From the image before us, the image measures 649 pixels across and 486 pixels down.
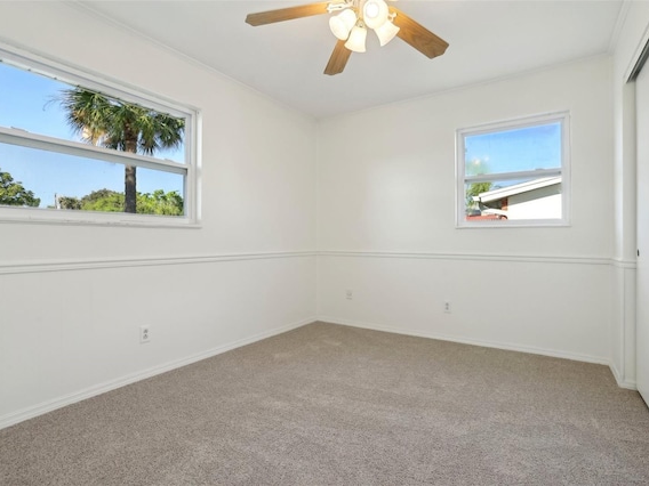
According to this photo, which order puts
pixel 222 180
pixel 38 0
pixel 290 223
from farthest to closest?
pixel 290 223 > pixel 222 180 > pixel 38 0

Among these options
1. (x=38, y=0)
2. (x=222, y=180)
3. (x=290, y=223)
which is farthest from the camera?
(x=290, y=223)

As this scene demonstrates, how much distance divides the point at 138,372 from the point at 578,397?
3.03 m

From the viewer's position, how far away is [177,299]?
286 cm

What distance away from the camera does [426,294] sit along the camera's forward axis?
3632mm

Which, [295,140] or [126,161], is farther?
[295,140]

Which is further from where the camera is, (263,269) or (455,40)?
(263,269)

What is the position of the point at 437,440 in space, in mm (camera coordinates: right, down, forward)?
(575, 1010, 1750)

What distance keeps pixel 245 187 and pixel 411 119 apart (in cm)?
191

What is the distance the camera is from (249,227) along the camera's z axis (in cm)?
352

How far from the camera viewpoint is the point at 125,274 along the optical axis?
2.51 m

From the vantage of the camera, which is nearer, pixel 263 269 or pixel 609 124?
pixel 609 124

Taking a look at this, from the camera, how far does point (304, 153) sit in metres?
4.25

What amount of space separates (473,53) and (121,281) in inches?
126

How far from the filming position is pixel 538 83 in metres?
3.05

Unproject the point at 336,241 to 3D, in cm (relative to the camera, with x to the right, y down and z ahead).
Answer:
(15, -2, 429)

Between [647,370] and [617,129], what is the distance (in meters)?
1.74

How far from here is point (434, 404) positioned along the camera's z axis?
2.14m

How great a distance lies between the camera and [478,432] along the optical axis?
1.82 m

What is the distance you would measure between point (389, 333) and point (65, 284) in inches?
114

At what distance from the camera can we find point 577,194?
9.48 feet

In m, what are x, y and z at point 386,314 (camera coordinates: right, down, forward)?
(0.71, 0.81, 3.89)

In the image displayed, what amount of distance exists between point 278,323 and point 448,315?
181 cm
